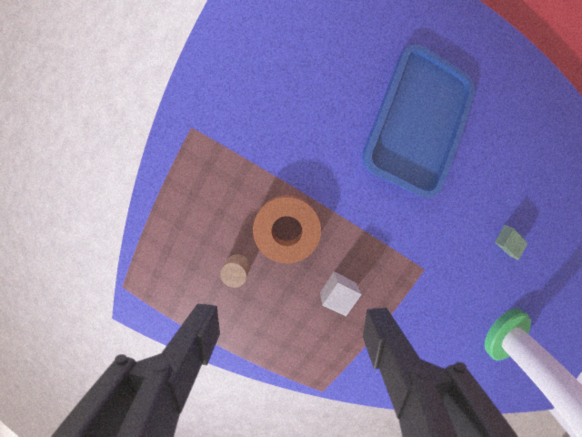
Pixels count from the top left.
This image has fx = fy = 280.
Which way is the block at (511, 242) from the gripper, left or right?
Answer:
right
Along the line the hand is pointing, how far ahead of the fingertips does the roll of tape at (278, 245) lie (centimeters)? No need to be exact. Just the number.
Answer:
17
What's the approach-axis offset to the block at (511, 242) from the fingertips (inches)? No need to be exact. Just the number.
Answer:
7
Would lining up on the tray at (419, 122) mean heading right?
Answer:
Yep.
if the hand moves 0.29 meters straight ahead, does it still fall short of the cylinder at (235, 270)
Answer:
Nope.
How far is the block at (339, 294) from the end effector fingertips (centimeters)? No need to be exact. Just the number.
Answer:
18
